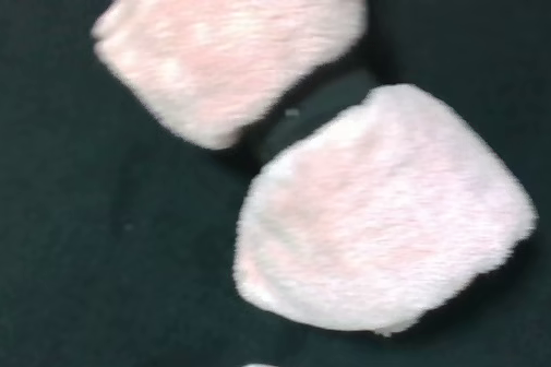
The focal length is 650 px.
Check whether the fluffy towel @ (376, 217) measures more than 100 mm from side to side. no
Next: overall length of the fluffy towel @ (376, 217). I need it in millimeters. 117 mm
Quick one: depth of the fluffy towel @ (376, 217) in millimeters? 236 mm
